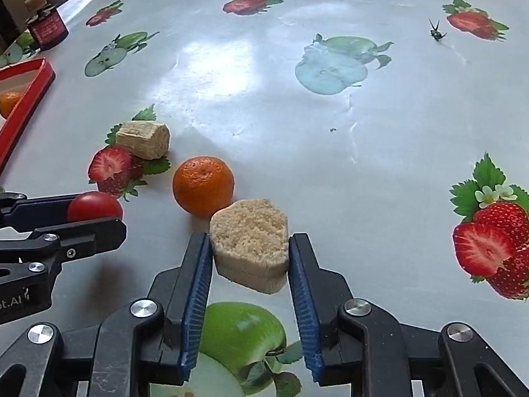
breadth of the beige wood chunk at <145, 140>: 2.7 centimeters
